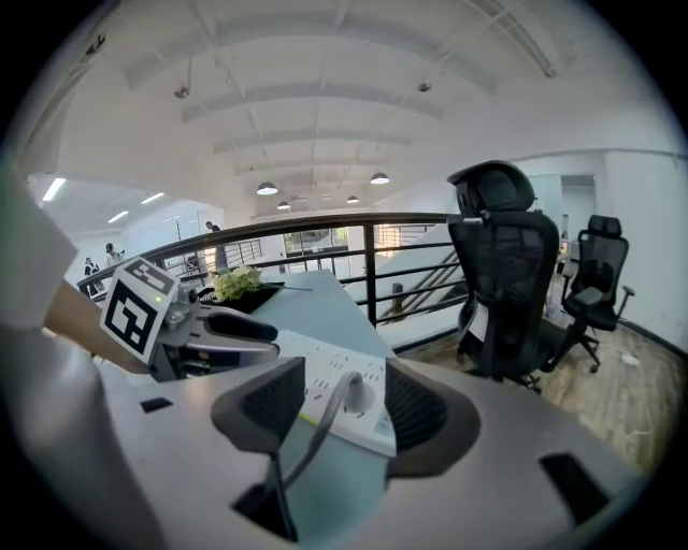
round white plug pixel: (359, 393)
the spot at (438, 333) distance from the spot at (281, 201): 650 centimeters
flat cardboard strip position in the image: Flat cardboard strip not found
